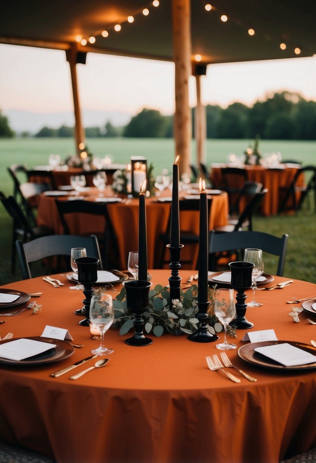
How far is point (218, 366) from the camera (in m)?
1.383
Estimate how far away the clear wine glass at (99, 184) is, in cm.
571.9
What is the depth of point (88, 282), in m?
1.718
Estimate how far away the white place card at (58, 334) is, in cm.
165.4
